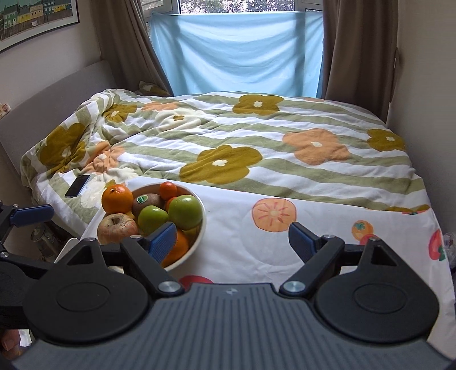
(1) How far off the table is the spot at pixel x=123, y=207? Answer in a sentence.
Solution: Its height is 0.053 m.
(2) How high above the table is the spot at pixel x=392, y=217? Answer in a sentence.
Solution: It's 0.000 m up.
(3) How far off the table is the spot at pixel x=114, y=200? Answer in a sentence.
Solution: It's 0.068 m up.
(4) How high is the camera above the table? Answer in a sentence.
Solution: The camera is at 0.291 m.
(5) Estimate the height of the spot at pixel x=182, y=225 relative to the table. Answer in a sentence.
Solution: It's 0.044 m up.
